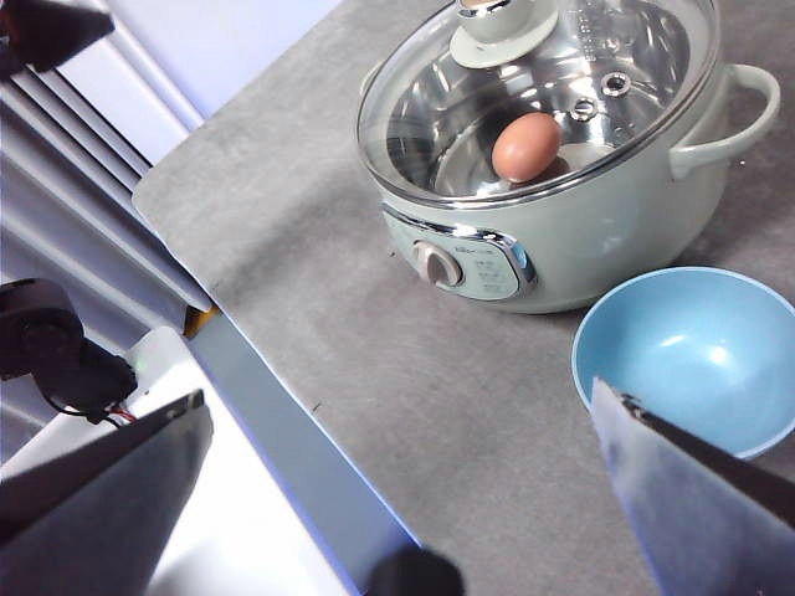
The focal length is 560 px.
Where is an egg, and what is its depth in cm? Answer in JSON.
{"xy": [528, 143], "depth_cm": 40.7}
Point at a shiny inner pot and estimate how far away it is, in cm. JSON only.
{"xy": [614, 65], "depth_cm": 41.8}
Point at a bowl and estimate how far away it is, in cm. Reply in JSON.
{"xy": [693, 340], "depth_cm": 35.0}
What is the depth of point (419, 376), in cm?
43.6
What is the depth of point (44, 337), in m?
0.473
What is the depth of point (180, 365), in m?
0.563
